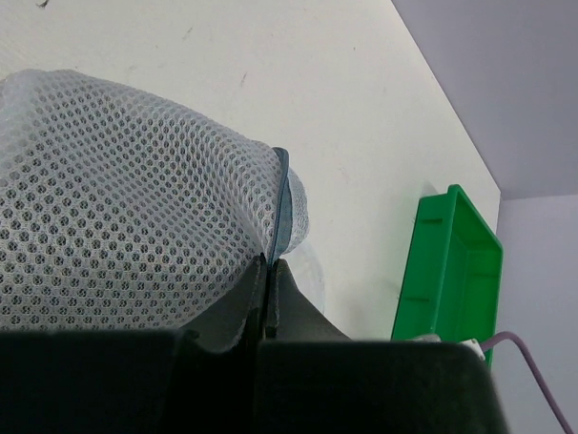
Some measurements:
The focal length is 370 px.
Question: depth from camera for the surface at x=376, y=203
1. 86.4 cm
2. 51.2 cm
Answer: 2. 51.2 cm

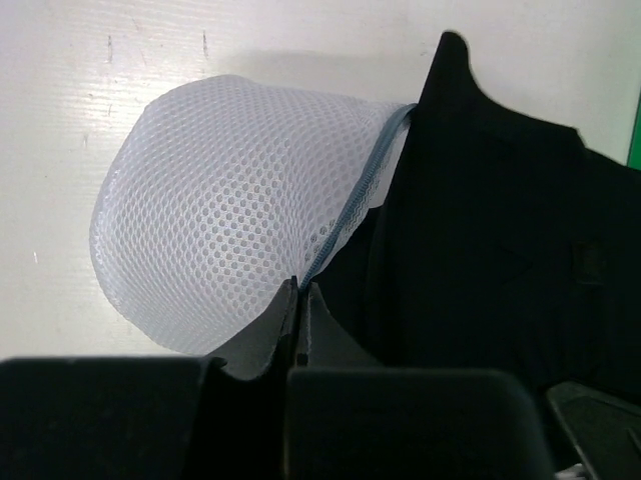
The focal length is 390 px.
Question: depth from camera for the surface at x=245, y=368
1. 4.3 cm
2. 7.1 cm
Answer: 2. 7.1 cm

